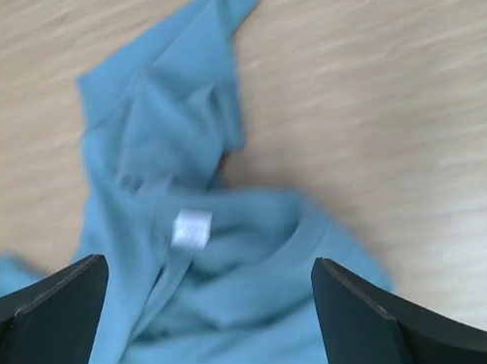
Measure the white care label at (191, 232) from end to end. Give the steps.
True span ≈ 3.0 cm
Endpoints: (190, 247), (193, 210)
Span in pixels = √((193 − 190)² + (247 − 210)²) = 37 px
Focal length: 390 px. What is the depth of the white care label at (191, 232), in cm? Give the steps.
Distance = focal length × true span / span in pixels = 390 × 3.0 / 37 = 31.6 cm
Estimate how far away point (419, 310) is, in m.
0.094
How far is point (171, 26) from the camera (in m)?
0.339
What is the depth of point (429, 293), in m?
0.287
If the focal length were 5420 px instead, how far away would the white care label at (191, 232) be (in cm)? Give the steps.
Distance = focal length × true span / span in pixels = 5420 × 3.0 / 37 = 439.5 cm
